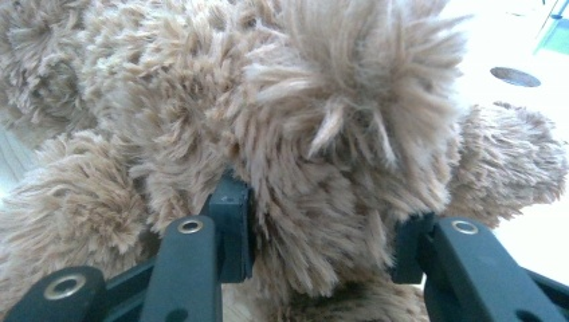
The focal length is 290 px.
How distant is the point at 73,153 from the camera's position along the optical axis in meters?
0.11

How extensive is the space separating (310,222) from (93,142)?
0.09 m

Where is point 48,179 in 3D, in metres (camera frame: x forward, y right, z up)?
(0.100, -0.081, -0.006)

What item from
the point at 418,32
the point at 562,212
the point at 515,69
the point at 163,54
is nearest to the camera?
the point at 418,32

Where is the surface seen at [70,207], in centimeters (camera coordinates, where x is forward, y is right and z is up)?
(9.6, -7.1, -1.6)

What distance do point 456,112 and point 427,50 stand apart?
1.6 cm

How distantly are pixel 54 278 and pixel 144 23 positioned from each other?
0.256 feet

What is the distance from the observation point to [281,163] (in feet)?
0.25

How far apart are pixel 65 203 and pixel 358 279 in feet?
0.32

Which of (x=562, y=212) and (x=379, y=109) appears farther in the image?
(x=562, y=212)

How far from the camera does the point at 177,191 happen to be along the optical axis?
9.4 centimetres

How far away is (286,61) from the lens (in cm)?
7.6

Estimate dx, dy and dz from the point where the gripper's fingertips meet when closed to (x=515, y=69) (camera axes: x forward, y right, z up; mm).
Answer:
(226, 263, 114)

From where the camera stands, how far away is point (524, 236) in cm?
16.7

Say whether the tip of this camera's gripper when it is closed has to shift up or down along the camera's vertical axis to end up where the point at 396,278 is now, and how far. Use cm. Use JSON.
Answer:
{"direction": "down", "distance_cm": 2.5}

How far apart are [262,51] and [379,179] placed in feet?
0.15

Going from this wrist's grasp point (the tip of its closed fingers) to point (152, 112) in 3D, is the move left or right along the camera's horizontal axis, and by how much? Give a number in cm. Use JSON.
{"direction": "left", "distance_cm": 5.0}

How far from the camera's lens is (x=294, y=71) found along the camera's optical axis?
7.5 centimetres

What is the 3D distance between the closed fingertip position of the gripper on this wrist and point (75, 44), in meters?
0.10

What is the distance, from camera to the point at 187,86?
8.6 cm

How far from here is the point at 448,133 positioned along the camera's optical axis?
0.07 metres

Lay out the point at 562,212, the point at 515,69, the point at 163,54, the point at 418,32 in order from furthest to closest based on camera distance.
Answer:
1. the point at 515,69
2. the point at 562,212
3. the point at 163,54
4. the point at 418,32

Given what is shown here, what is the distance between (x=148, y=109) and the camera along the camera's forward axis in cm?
9.2

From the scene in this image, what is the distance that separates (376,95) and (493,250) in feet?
0.14

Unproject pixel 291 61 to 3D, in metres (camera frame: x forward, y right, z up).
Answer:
(0.076, 0.002, 0.026)

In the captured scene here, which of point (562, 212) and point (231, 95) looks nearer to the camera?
point (231, 95)
